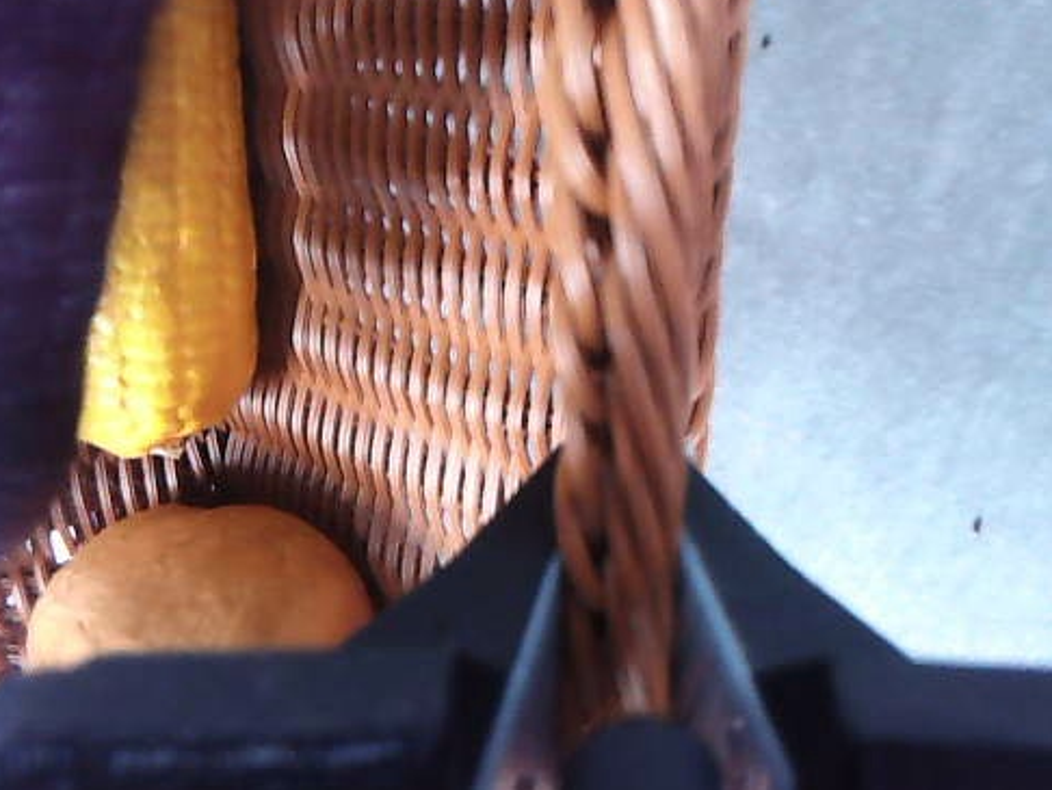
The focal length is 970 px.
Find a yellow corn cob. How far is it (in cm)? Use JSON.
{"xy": [169, 349], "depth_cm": 19.3}
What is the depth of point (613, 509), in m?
0.10
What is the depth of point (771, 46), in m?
0.31
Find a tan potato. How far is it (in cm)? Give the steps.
Position in the image: (174, 576)
Edges: (47, 591), (351, 567)
Span in the image = √((351 - 47)² + (591 - 567)²) = 305 px
Real span ≈ 5.9 cm
Depth = focal length × real span / span in the image = 970 × 5.9 / 305 = 18.8 cm
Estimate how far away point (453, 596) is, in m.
0.09
